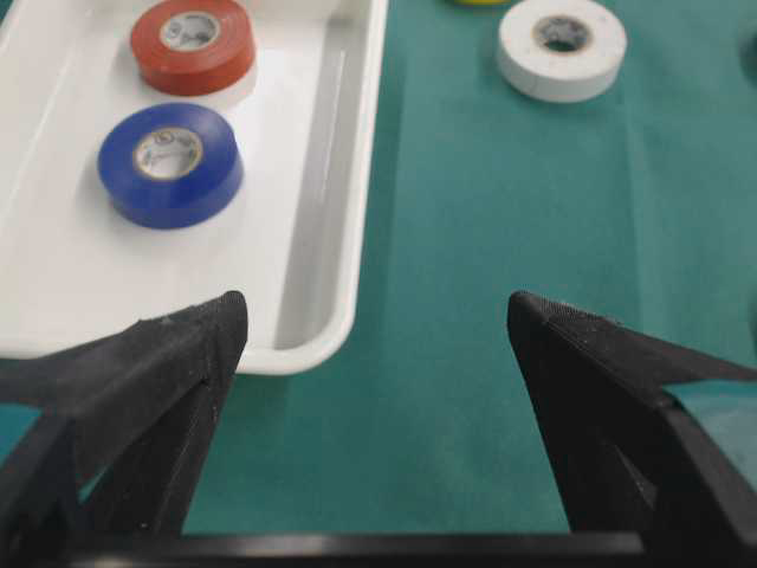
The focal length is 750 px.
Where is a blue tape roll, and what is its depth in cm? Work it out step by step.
Position in the image: (169, 162)
Endpoints: (104, 185), (236, 146)
Apparent size = √((236 − 104)² + (185 − 146)²) = 138 px
Actual size ≈ 7.3 cm
Depth = focal length × actual size / apparent size = 750 × 7.3 / 138 = 39.7 cm
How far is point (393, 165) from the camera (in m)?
0.428
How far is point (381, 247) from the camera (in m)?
0.399
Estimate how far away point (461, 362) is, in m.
0.364
